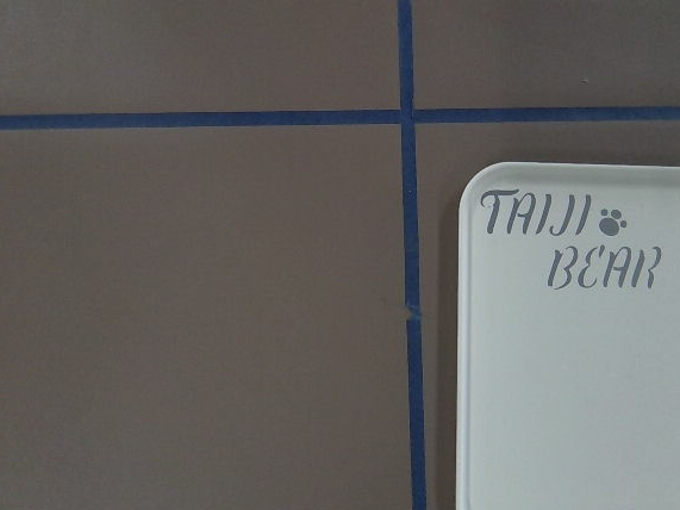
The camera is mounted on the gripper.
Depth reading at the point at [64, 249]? 14.9 inches.
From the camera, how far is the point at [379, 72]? 15.1 inches, roughly.
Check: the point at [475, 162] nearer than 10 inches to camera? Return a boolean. False
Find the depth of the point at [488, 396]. Close to 15.0 inches.
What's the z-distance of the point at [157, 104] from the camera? The camera is 15.0 inches from the point at [157, 104].
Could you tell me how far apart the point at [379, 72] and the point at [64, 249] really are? Around 9.7 inches.
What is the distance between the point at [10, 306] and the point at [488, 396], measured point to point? Looks like 13.0 inches.
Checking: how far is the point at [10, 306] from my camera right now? 14.9 inches, roughly.
